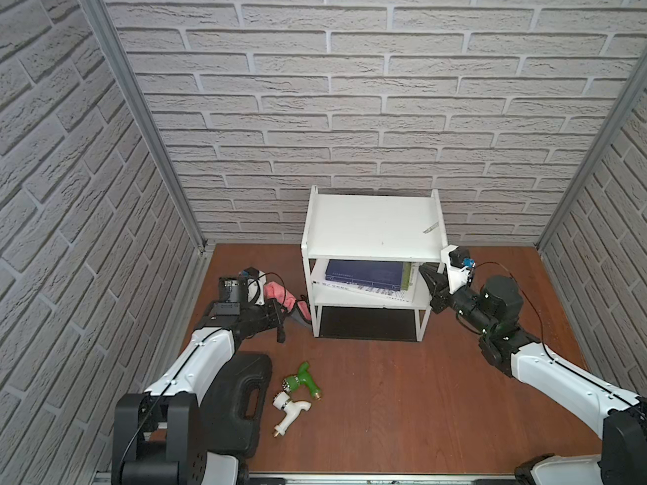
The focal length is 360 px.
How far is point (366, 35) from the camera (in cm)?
78.2
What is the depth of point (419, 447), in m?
0.828
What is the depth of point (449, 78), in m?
0.857
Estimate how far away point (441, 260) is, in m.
0.700
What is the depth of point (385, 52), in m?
0.806
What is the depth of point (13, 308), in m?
0.574
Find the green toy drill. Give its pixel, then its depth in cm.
(291, 383), 88.3 cm
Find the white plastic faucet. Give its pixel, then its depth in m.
(291, 408), 0.860 m
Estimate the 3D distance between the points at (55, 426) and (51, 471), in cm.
8.1
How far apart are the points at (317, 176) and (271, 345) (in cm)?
50.7
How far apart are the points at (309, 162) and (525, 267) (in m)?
0.771
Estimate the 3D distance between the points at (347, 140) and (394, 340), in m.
0.563
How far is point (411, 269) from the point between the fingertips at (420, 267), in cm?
10.4
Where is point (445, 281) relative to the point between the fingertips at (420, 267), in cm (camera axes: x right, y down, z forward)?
3.3, 3.0, -9.5
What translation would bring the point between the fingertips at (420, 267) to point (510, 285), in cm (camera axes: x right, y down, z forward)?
13.0, 3.6, -16.4
